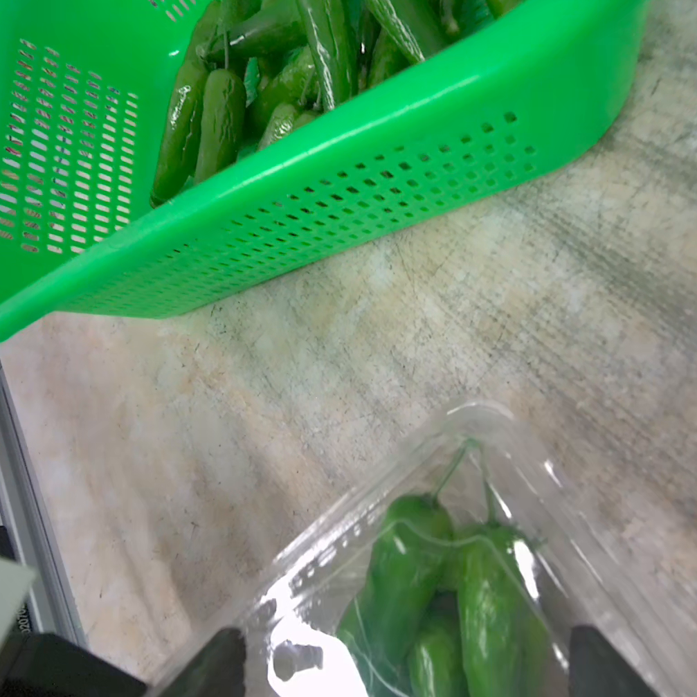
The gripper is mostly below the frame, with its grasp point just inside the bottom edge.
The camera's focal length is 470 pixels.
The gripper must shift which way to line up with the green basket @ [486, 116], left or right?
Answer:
Right.
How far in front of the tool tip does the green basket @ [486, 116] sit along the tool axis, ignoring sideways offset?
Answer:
Around 9.1 cm.
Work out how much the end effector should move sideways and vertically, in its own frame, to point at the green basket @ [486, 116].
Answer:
Right 2.2 cm / up 9.6 cm.
